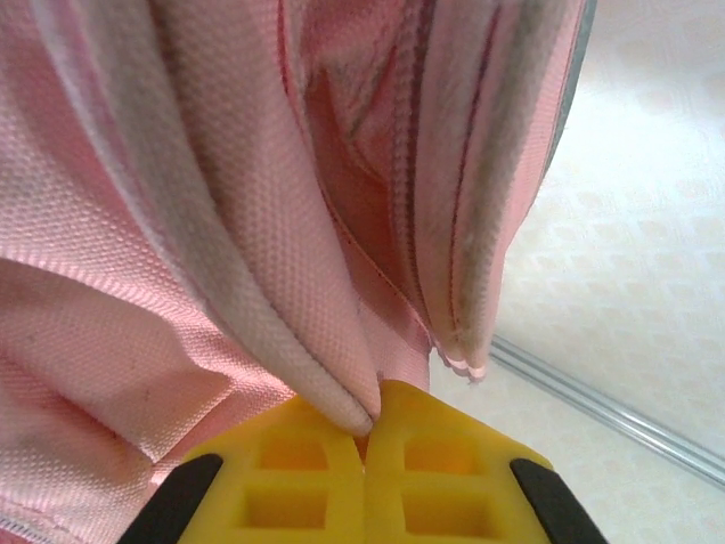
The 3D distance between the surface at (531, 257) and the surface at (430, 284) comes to 576 mm.
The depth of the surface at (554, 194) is 509 mm.
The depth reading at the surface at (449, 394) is 777 mm.
